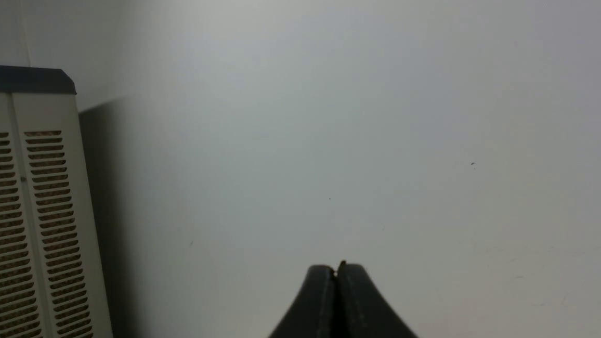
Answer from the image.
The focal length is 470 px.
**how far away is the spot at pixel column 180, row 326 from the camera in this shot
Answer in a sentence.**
The distance between the lens and the spot at pixel column 180, row 326 is 47.9 inches.

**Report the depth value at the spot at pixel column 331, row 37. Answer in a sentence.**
Judging by eye, the spot at pixel column 331, row 37 is 31.4 inches from the camera.

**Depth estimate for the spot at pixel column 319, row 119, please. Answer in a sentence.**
In camera coordinates, the spot at pixel column 319, row 119 has a depth of 32.8 inches.

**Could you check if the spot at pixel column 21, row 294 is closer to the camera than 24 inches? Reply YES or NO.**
NO.

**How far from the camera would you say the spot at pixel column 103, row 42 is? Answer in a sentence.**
The spot at pixel column 103, row 42 appears at a camera distance of 51.1 inches.

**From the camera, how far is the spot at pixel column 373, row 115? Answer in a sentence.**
From the viewpoint of this photo, the spot at pixel column 373, row 115 is 29.9 inches away.

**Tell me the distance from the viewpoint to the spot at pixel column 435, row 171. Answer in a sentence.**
The distance from the camera to the spot at pixel column 435, row 171 is 27.6 inches.

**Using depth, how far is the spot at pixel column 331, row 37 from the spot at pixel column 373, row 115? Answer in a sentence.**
A straight line from the spot at pixel column 331, row 37 to the spot at pixel column 373, row 115 would be 6.1 inches long.

